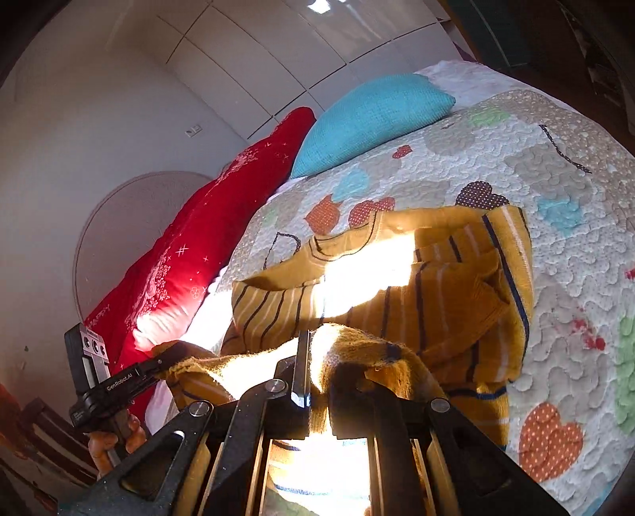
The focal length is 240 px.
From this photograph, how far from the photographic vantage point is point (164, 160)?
57.59 inches

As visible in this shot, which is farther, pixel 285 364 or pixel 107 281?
pixel 107 281

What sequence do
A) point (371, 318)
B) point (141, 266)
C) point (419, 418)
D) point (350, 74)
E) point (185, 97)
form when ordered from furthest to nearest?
point (185, 97), point (350, 74), point (141, 266), point (371, 318), point (419, 418)

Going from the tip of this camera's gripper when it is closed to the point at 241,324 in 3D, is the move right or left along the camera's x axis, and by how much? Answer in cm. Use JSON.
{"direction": "left", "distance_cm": 10.8}

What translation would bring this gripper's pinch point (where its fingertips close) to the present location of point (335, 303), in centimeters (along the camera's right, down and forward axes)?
(2.4, -0.3, 14.6)

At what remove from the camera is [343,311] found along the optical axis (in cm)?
26.0

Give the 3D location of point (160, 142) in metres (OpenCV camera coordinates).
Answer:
(-1.211, -1.035, 1.439)

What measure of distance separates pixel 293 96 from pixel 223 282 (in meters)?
1.907

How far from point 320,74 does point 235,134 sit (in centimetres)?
106.5

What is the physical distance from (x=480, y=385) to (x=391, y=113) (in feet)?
1.625

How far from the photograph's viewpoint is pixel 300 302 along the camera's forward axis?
31.2 centimetres

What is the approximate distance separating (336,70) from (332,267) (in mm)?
1950

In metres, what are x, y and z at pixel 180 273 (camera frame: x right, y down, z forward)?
(-0.364, 0.000, 0.599)

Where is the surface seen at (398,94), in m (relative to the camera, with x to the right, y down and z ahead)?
(0.175, -0.368, 0.380)

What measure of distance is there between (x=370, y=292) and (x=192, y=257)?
54.7cm

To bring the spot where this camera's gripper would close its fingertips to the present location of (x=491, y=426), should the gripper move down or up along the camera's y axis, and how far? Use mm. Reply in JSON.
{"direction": "down", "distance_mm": 67}

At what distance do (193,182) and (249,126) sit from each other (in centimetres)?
89.9

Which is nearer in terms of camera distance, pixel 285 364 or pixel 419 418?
pixel 419 418

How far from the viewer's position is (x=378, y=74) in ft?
4.516

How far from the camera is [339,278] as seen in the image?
29.4 cm

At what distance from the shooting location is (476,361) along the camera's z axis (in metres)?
0.140

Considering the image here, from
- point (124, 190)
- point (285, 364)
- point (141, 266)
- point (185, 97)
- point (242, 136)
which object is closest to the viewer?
point (285, 364)

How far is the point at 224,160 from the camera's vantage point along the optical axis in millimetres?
1932

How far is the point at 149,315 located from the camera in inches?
21.59

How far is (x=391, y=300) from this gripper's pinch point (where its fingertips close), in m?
0.117

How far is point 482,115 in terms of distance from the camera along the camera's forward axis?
0.947ft

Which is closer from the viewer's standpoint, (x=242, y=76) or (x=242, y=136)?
(x=242, y=76)
